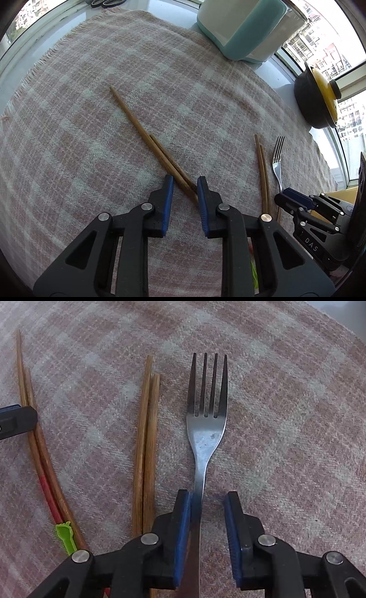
**Tell me the distance from the camera to the red-ended chopsticks at pixel (x=35, y=450).**
14.9 centimeters

**Please report the distance between the lens and the steel fork at pixel (x=207, y=421).**
13.3 centimeters

**40 centimeters — is point (x=103, y=330) closer than that to the camera? (Y/N)**
Y

**Measure how much further back point (x=118, y=362) is relative to point (x=329, y=442).**
2.8 centimeters

**is point (x=160, y=574) nearer to camera compared to point (x=145, y=467)
(Y/N)**
Y

